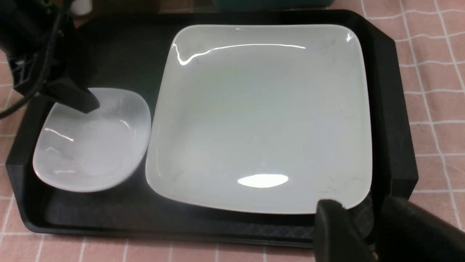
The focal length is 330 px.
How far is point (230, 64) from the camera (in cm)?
42.0
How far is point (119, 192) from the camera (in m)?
0.368
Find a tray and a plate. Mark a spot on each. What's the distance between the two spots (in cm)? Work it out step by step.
Tray: pixel (125, 211), depth ≈ 35.8 cm
Plate: pixel (260, 145), depth ≈ 37.2 cm
Gap across the image ≈ 16.4 cm
Depth gap = 37.2 - 35.8 = 1.4 cm
Total distance = sqrt(gap across the image^2 + depth gap^2) = sqrt(16.4^2 + 1.4^2) = 16.5 cm
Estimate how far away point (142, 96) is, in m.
0.422
